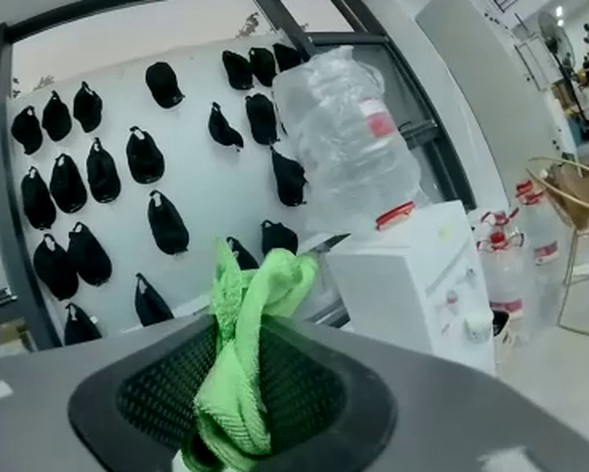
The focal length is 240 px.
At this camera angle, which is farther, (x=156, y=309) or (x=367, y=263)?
(x=156, y=309)

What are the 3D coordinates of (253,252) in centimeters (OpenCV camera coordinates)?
(-17.4, 7.2, 105.2)

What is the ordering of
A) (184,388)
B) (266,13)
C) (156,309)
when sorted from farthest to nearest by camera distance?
(266,13), (156,309), (184,388)

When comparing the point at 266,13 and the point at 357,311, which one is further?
the point at 266,13

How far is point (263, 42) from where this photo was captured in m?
1.17

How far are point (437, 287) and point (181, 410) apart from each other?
0.56 meters

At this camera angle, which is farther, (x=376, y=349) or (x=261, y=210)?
(x=261, y=210)

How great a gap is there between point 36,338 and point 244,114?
133.4 cm

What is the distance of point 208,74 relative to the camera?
1008 millimetres

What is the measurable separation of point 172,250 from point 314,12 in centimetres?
202.8

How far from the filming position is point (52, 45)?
0.62m

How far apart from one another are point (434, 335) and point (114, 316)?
1.03m

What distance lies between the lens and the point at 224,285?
10.3 cm

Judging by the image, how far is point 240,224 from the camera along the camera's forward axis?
103.5cm

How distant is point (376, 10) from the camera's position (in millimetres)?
1538

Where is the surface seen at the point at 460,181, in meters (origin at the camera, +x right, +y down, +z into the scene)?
(1.305, -0.376, 1.764)

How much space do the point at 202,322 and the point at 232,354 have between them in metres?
0.02

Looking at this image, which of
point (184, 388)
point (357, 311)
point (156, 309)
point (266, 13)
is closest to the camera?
point (184, 388)

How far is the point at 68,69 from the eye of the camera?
682mm

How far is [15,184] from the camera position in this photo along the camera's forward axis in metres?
0.57

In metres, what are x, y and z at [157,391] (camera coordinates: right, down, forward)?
(-0.041, 0.053, 0.066)

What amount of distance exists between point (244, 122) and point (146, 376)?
1.19 metres

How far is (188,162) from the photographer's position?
942mm
